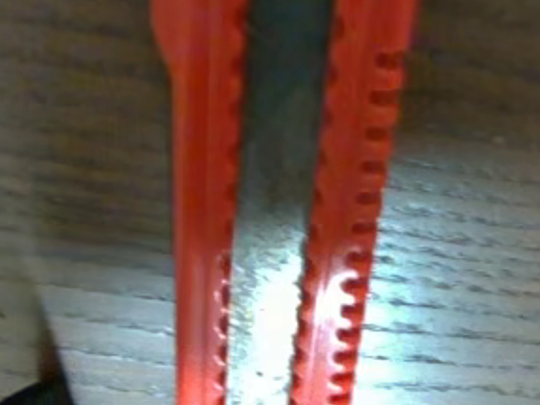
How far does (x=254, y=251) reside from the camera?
84 millimetres

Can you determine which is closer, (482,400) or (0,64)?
(0,64)

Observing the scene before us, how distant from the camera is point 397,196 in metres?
0.081

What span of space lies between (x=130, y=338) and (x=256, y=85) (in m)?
0.044

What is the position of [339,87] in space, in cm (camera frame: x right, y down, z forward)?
(0.8, -1.3, 6.9)

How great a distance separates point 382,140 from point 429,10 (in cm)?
1.6

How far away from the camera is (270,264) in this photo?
85 mm

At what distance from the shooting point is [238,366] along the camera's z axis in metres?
0.093

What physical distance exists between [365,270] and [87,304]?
0.040m

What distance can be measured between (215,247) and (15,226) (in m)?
0.027

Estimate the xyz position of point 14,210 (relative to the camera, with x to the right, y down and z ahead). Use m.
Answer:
(-0.033, 0.001, 0.084)

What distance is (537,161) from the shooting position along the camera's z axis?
3.07 inches

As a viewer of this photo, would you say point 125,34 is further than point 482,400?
No

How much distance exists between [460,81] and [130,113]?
0.040 metres

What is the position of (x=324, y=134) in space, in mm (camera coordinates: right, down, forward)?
(7, -8, 73)

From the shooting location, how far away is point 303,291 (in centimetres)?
8.5

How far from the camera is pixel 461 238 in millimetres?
84

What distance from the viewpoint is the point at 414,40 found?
0.232ft

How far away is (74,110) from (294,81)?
0.027 m

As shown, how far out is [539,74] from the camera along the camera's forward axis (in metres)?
0.072
